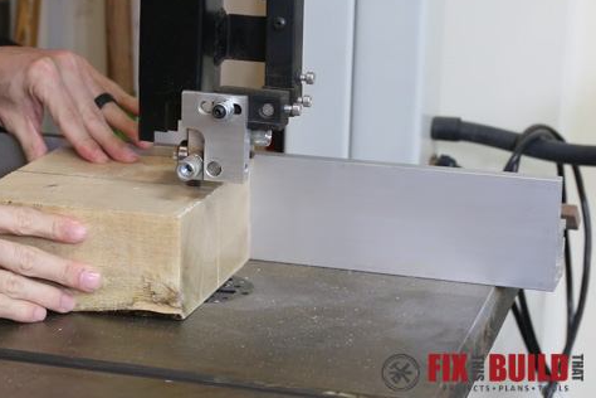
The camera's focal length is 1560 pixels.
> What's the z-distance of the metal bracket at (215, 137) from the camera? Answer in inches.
45.9in
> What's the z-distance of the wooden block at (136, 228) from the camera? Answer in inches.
45.2in
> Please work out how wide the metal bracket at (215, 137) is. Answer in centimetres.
4.6cm
